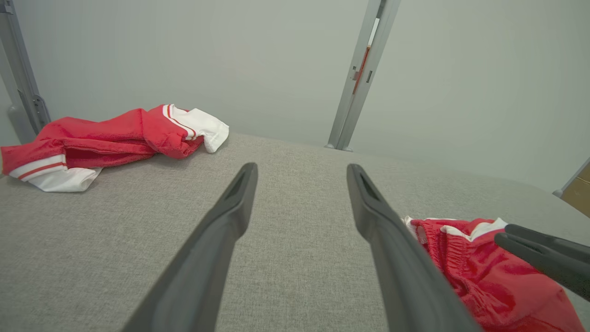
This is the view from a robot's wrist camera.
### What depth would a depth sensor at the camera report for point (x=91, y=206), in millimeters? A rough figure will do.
The z-distance from the camera to point (x=91, y=206) is 234 mm.

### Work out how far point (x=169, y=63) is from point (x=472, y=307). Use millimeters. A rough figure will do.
Point (x=472, y=307) lies at a distance from point (x=169, y=63) of about 806 mm.

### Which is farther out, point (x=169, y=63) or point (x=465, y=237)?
In this photo, of point (x=169, y=63) and point (x=465, y=237), the more distant one is point (x=169, y=63).

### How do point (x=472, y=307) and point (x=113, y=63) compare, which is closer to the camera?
Comparing point (x=472, y=307) with point (x=113, y=63), the nearer to the camera is point (x=472, y=307).

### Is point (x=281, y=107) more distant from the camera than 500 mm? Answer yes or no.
Yes

